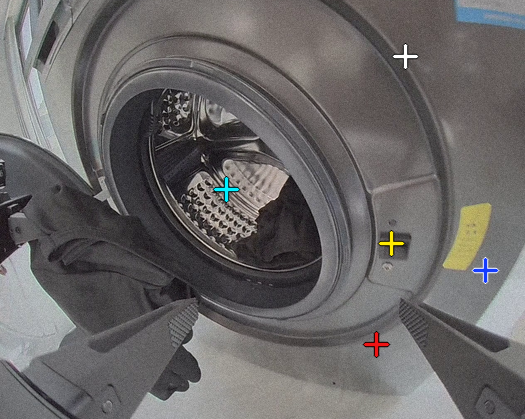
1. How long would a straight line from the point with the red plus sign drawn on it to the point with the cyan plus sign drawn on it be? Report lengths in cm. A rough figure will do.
Approx. 49 centimetres.
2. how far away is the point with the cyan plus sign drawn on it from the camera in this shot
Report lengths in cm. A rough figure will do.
Approx. 59 centimetres.
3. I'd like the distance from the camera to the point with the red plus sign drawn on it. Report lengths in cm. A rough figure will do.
Approx. 21 centimetres.
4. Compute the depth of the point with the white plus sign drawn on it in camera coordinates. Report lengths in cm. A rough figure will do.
Approx. 7 centimetres.
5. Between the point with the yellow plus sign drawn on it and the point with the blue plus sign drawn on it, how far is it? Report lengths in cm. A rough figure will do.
Approx. 8 centimetres.
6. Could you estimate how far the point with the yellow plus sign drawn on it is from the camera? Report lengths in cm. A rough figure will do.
Approx. 13 centimetres.
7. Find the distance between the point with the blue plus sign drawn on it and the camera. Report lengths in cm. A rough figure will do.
Approx. 10 centimetres.
